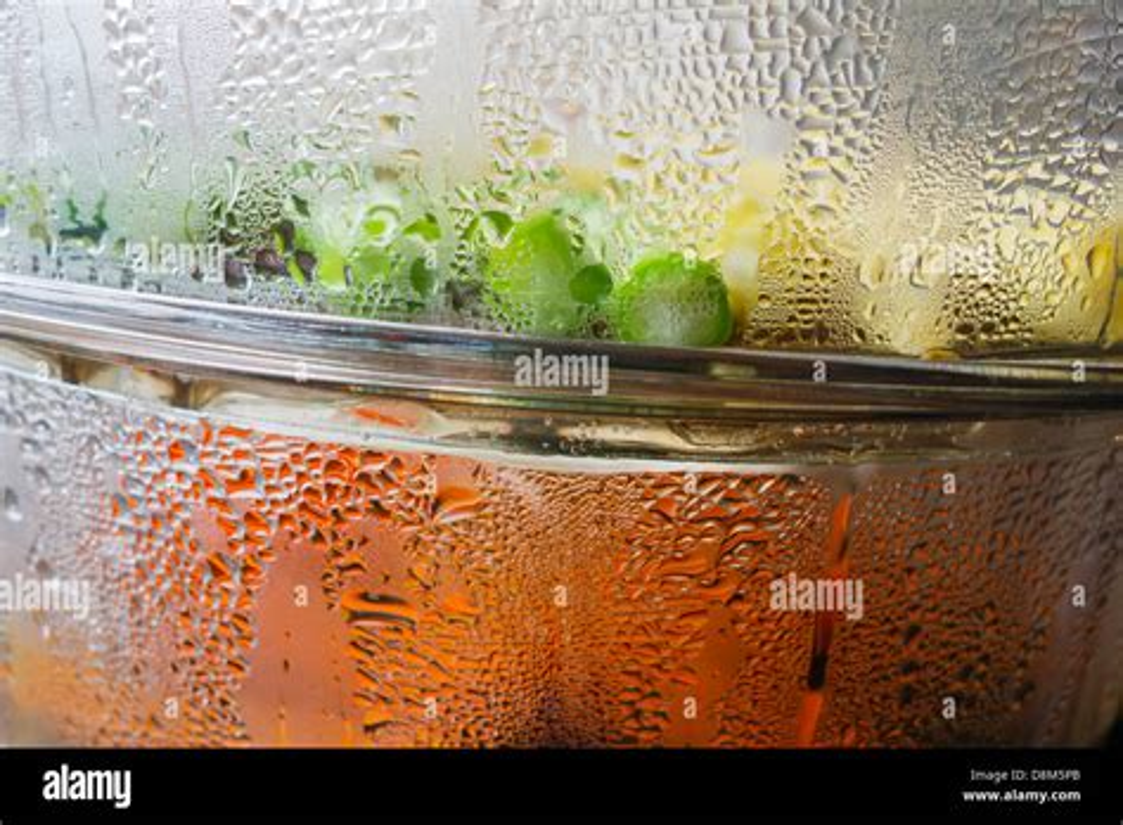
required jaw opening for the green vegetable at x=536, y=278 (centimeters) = 2.5
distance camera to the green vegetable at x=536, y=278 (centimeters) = 34.6
